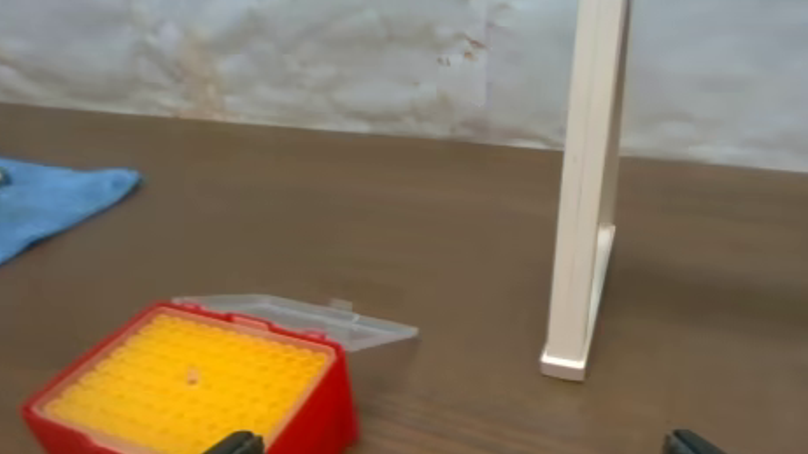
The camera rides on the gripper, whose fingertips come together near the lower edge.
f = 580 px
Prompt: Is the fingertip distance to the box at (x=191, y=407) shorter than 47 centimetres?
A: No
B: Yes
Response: B

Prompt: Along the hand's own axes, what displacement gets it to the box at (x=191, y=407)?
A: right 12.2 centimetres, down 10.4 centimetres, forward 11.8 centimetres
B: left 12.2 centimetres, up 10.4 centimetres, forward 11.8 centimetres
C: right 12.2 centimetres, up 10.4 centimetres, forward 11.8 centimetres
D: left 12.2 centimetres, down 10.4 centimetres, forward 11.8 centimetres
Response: D

